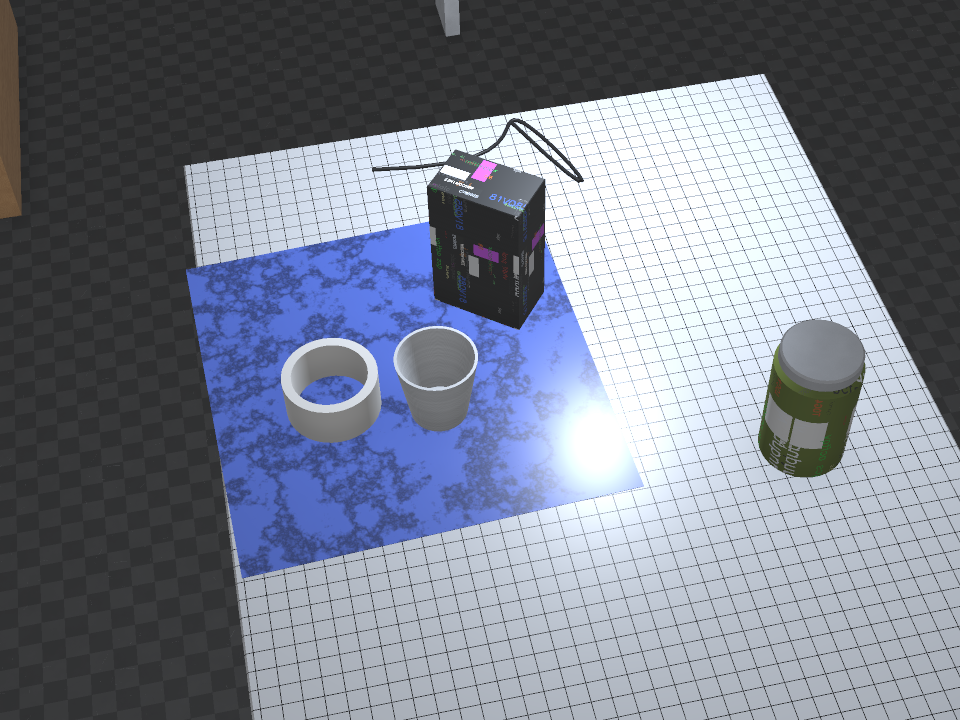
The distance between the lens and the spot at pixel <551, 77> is 3.27 meters.
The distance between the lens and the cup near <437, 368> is 1.51 meters.
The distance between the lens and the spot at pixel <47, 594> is 2.46 meters.
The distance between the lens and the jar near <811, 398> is 1.35 meters.
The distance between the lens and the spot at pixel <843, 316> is 1.58 meters.
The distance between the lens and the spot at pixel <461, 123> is 1.79 meters.
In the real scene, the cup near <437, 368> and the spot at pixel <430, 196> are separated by 0.17 meters, point to point.
